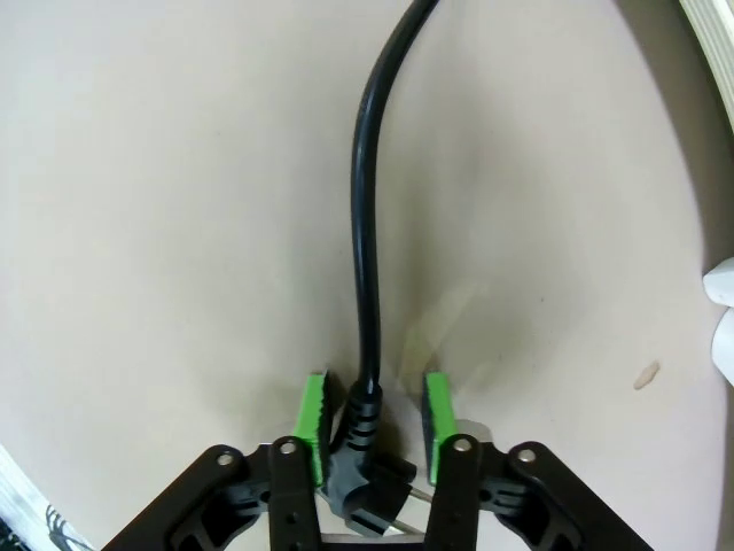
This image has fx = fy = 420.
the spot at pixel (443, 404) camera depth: 122 mm.
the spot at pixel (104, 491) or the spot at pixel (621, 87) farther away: The spot at pixel (104, 491).
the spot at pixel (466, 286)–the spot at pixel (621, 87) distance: 96 mm.
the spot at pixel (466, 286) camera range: 146 mm.
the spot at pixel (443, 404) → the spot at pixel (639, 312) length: 96 mm.
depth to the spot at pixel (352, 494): 140 mm.
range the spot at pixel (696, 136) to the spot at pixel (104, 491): 345 mm.
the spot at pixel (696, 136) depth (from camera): 123 mm.
